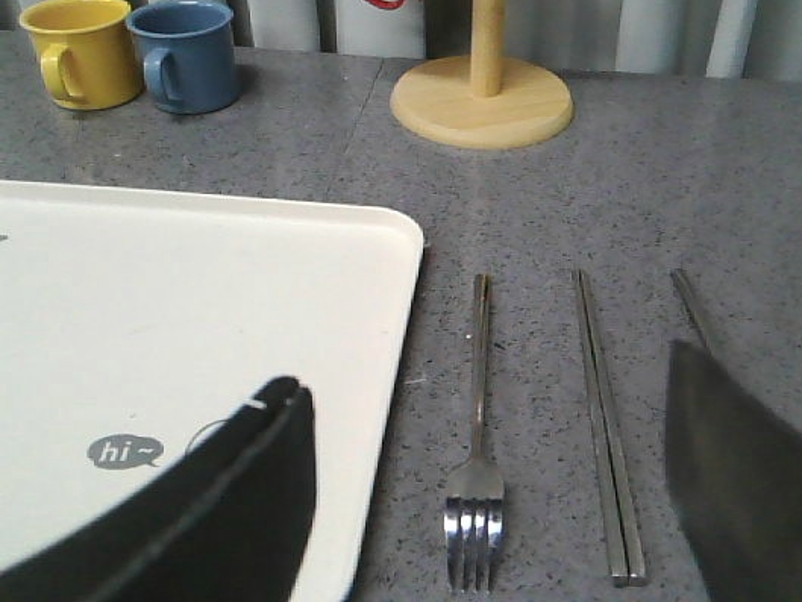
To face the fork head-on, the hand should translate 0.7 cm to the left and 15.0 cm down.
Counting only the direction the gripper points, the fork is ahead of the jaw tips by 16.4 cm.
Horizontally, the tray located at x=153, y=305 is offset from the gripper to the left.
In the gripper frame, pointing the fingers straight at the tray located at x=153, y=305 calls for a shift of 18.1 cm to the left and 11.4 cm down.
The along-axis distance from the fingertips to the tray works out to 26.3 cm.
